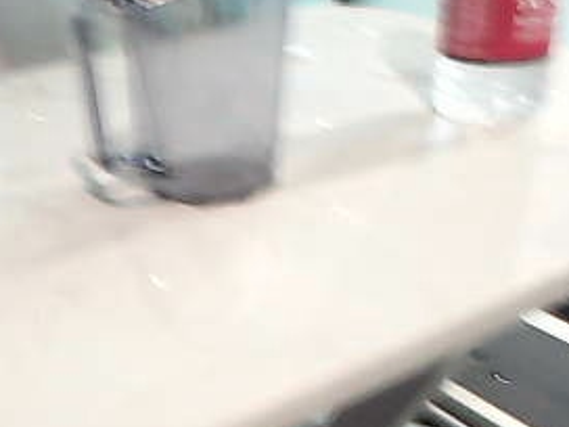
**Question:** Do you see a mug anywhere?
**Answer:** yep

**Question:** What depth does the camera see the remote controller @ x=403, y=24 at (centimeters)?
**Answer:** can't see any remote controller

